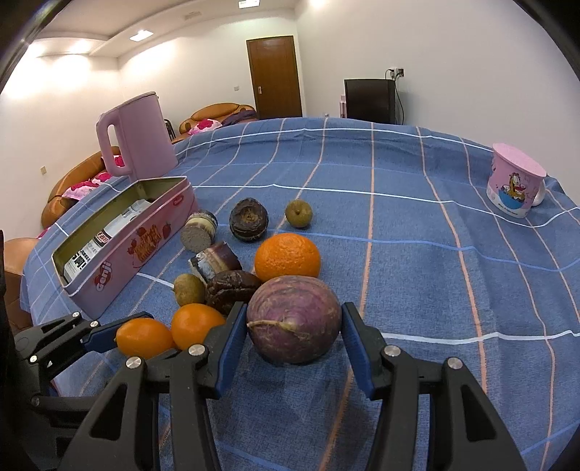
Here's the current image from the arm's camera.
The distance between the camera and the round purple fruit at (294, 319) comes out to 4 inches.
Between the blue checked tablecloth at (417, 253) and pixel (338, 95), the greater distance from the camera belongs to pixel (338, 95).
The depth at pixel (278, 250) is 6 inches.
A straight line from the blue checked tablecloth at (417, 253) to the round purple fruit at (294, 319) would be 5 inches long.
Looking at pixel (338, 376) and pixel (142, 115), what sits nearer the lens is pixel (338, 376).
